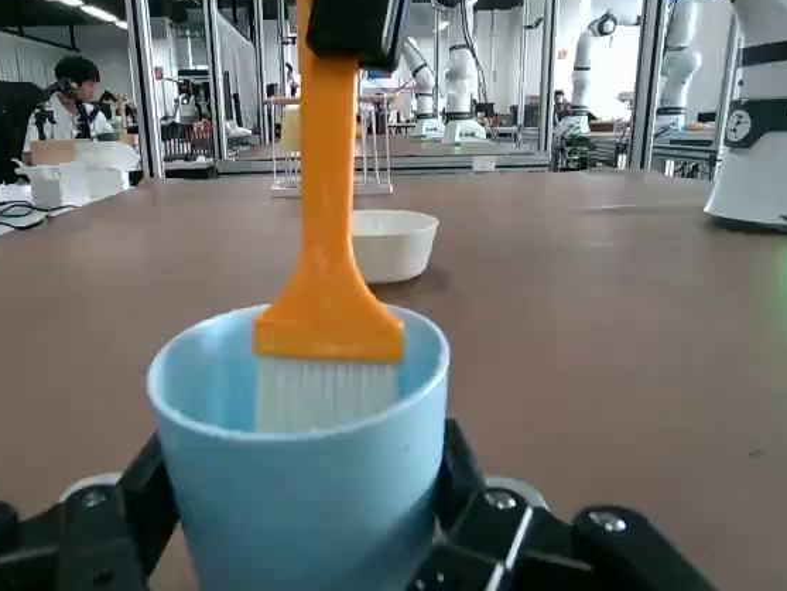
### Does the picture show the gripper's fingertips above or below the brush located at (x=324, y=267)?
In the picture, the gripper's fingertips are below the brush located at (x=324, y=267).

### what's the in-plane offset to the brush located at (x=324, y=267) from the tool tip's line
The end effector points straight at the brush located at (x=324, y=267) after shifting 0.2 in right and 2.0 in up.

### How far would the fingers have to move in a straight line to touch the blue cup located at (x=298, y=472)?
From the end effector fingertips to the blue cup located at (x=298, y=472) it is 2.2 in.

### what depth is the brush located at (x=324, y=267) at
The depth at the brush located at (x=324, y=267) is 5.1 in.

